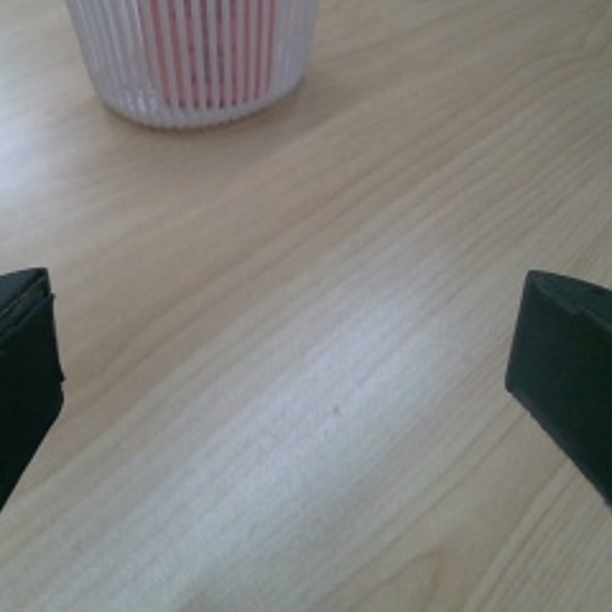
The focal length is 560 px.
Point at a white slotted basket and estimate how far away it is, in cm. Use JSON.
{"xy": [192, 59], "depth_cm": 26.3}
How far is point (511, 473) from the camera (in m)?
0.18
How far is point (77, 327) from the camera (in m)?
0.22
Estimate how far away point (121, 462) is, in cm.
18.6
